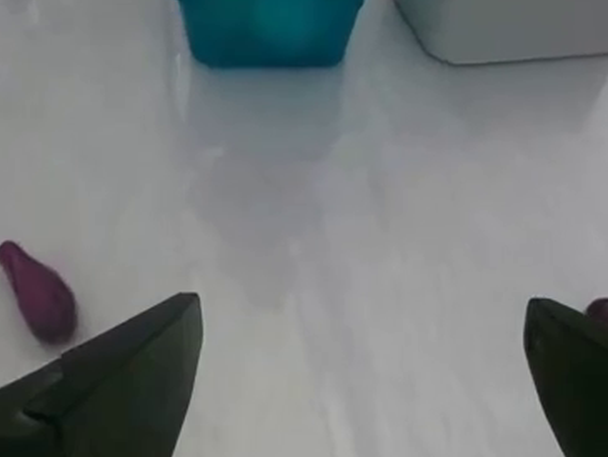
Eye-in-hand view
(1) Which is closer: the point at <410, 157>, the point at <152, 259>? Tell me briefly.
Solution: The point at <152, 259>, by the look of it.
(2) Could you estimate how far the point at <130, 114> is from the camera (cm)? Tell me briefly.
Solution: Depth: 34.4 cm.
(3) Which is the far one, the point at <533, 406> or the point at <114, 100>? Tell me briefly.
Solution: My answer is the point at <114, 100>.
